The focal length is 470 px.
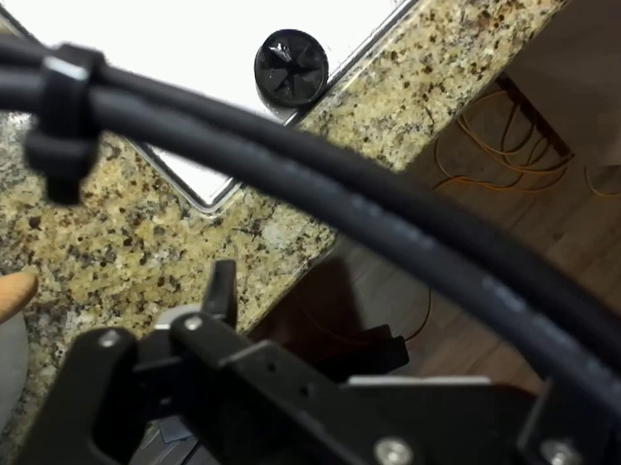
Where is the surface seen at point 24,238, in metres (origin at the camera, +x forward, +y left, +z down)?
(0.364, 0.228, 0.005)

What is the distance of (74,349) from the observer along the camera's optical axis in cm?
10.1

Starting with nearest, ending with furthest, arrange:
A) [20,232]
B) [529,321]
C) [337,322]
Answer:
[529,321] < [20,232] < [337,322]

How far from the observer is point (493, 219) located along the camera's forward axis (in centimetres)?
139.7

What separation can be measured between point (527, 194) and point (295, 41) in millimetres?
1203

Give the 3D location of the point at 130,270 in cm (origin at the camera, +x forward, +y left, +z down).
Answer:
(38.2, 14.9, 3.2)

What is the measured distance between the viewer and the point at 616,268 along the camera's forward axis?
1485 millimetres

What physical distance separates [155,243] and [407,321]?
3.618ft

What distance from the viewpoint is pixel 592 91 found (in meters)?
1.094

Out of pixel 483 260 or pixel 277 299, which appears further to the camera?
pixel 277 299

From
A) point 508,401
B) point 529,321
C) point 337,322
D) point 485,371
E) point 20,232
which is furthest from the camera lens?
point 485,371

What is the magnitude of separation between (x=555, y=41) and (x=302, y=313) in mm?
875

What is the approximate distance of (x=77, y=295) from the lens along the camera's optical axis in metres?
0.375

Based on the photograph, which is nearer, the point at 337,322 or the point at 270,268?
the point at 270,268

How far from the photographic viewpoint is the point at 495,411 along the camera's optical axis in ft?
0.298

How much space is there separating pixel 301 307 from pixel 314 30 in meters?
0.982

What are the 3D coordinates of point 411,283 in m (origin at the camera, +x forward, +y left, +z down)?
(1.368, -0.285, 0.146)

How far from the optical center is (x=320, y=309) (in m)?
1.318

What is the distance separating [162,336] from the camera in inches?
4.54

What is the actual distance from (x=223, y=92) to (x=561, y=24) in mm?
904

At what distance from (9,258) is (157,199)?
12.5cm

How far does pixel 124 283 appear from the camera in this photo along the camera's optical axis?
38.2 cm
